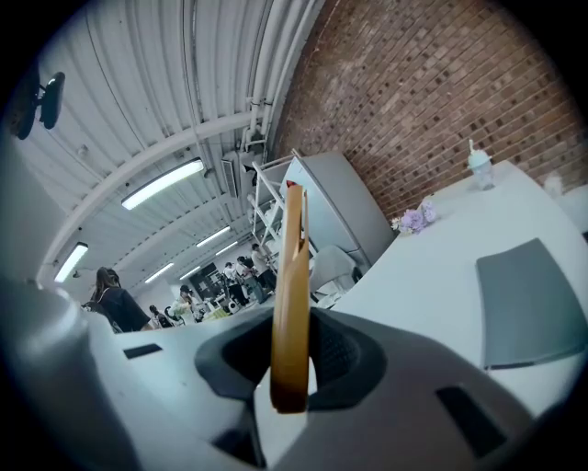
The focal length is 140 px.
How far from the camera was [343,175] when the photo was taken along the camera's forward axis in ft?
3.716

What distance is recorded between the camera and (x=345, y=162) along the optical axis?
47.41 inches

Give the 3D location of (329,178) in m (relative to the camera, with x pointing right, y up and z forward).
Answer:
(0.286, 0.483, 1.060)

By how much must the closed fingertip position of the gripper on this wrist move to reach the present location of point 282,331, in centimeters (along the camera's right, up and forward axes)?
(0.0, -0.4, -3.2)

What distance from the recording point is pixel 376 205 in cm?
119.9

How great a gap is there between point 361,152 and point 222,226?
412.4 cm

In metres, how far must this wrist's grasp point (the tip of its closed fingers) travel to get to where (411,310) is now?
0.302

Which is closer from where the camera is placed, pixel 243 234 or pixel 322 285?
pixel 322 285

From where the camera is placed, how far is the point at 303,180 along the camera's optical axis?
1066mm

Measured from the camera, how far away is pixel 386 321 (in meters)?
0.249

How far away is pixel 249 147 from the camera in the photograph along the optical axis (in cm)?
193.0

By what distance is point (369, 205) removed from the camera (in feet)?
3.804

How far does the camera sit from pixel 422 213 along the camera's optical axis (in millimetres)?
449

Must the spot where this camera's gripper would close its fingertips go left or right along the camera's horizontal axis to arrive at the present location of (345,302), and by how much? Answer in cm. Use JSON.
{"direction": "right", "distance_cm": 17.6}

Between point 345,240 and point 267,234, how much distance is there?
2.152m

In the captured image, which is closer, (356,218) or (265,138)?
(356,218)

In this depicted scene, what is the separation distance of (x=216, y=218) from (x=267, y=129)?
9.530 feet

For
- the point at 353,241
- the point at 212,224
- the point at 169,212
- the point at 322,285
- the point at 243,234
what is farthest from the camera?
the point at 243,234

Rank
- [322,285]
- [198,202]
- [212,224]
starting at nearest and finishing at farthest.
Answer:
1. [322,285]
2. [198,202]
3. [212,224]

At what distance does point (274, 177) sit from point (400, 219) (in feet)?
5.185

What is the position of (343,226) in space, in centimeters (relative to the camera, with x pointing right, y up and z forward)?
(36.1, 7.9, 99.1)

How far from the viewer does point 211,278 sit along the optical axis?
4.161m

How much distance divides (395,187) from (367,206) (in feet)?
1.029

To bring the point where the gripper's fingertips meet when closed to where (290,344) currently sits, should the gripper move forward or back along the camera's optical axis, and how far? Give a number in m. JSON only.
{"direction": "back", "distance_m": 0.036}

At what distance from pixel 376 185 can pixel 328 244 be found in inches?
29.28

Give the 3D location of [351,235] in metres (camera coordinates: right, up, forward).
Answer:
(0.424, 0.012, 0.986)

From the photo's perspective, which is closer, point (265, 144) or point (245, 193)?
point (265, 144)
